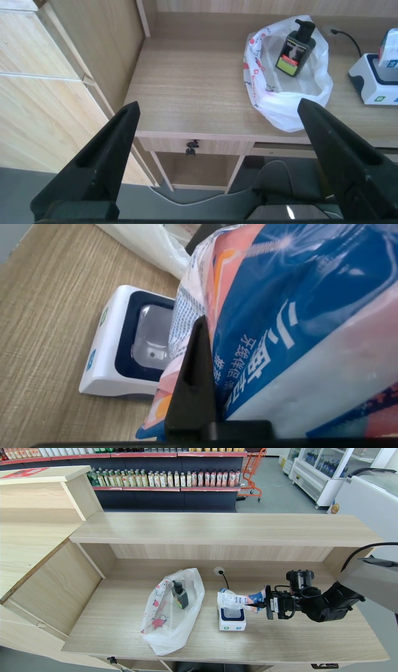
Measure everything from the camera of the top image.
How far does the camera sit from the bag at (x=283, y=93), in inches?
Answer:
Approximately 15 inches
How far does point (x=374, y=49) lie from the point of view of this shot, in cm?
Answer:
Approximately 61 centimetres
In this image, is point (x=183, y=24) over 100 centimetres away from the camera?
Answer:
No
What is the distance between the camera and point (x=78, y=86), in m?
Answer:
Approximately 0.41 metres
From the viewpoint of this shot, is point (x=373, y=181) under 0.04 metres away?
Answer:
No
